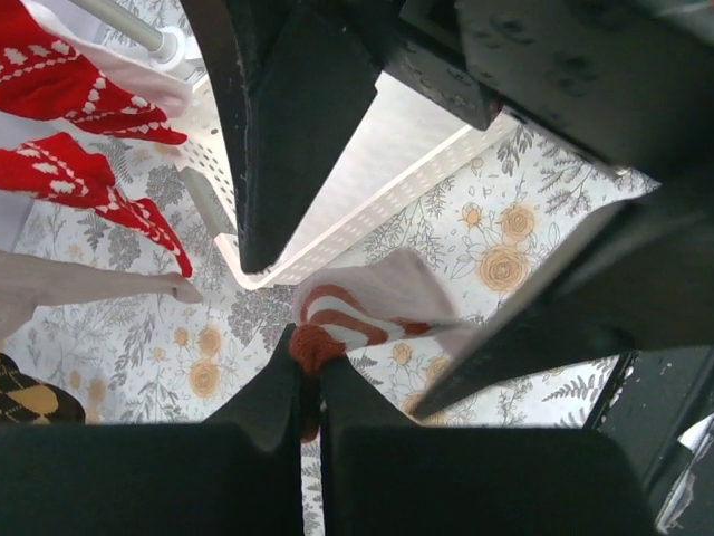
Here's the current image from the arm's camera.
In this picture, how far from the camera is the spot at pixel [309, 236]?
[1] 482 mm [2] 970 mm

[1]

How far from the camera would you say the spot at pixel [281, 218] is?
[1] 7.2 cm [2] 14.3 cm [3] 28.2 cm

[2]

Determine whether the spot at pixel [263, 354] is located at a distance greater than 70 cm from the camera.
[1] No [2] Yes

[1]

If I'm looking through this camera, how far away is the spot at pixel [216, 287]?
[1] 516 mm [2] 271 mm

[1]

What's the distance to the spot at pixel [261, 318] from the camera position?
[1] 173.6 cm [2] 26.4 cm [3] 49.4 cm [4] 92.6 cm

[3]

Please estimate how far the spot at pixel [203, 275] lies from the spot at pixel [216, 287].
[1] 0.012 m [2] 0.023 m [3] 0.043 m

[2]

